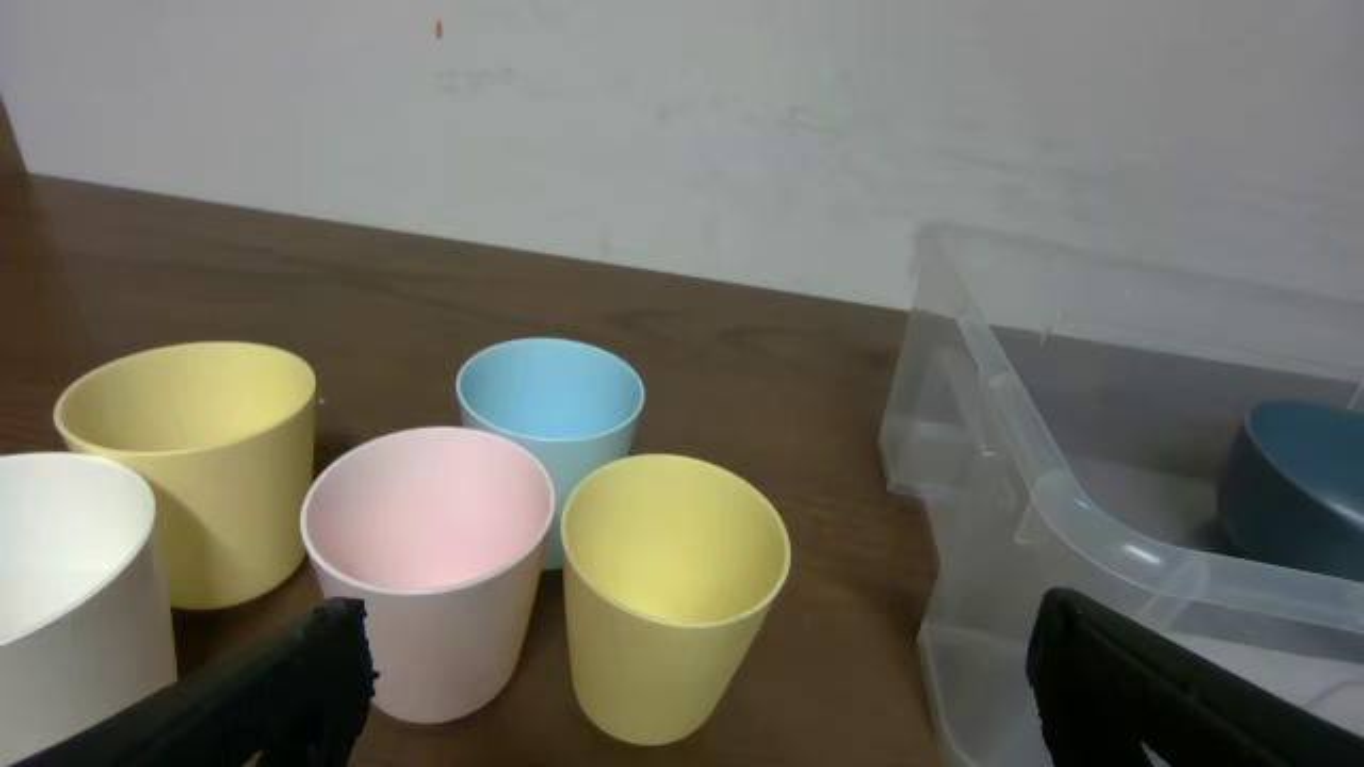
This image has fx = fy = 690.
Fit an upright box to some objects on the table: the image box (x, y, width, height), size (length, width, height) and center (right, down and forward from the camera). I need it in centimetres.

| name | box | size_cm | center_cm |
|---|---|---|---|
| yellow cup | [561, 456, 230, 290] | [7.4, 7.2, 9.0] | [-0.7, 8.4, 24.9] |

